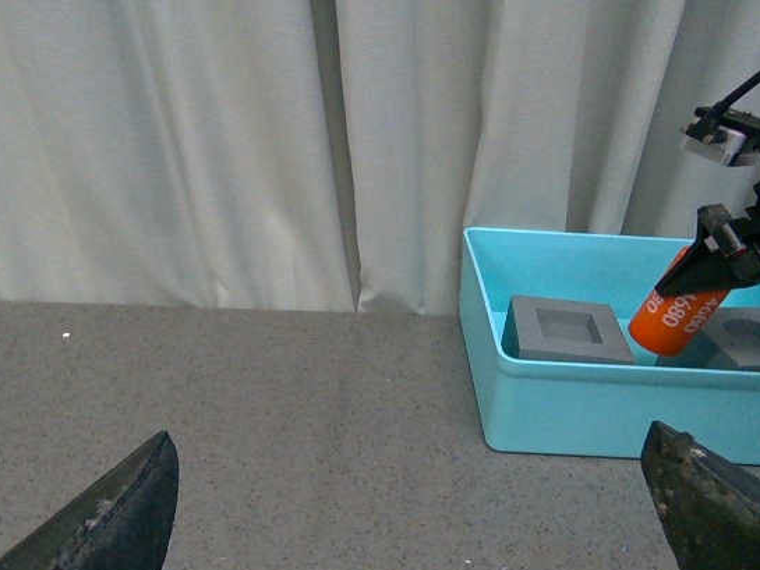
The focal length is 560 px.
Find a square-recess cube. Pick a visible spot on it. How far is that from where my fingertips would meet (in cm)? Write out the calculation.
Where the fingertips would meet: at (407, 444), depth ≈ 10.2 cm
Square-recess cube: at (564, 330), depth ≈ 48.7 cm
Forward = object depth - fingertip depth = 48.7 - 10.2 = 38.5 cm
Right of the fingertips ≈ 17.7 cm
Down from the fingertips ≈ -2.9 cm
Straight-line distance = √(forward² + right² + down²) = √(38.5² + 17.7² + (-2.9)²) = 42.5 cm
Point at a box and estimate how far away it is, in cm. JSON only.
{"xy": [538, 404], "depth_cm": 42.8}
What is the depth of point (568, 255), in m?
0.606
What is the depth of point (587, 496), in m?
0.431
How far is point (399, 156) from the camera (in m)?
0.532
